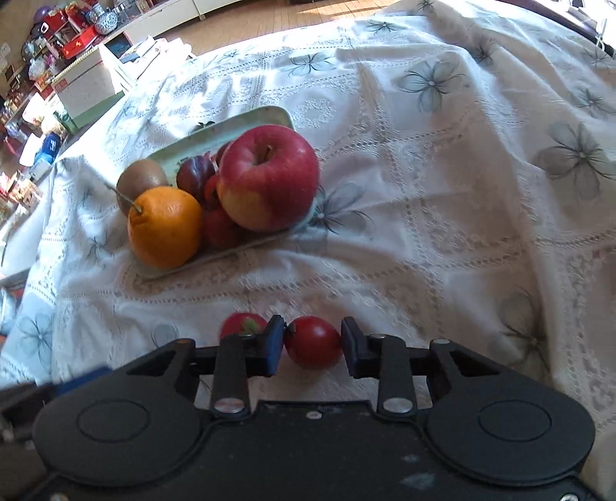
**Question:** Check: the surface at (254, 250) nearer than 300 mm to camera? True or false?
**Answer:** True

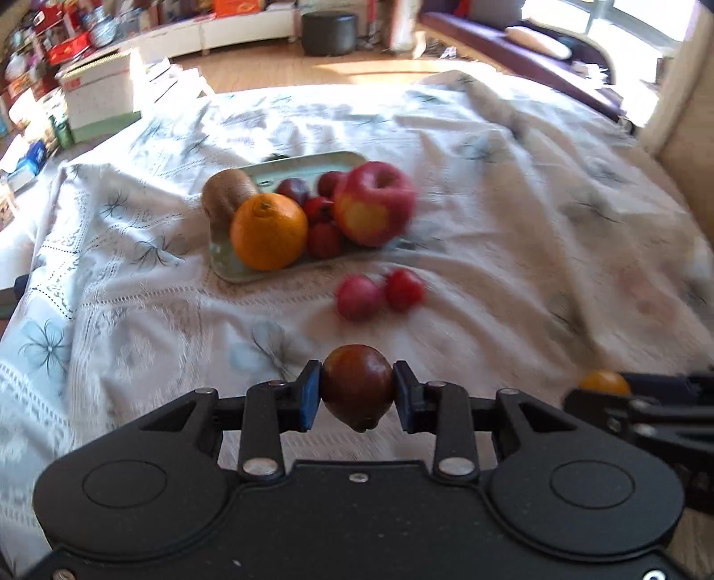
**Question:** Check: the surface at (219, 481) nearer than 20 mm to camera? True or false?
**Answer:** False

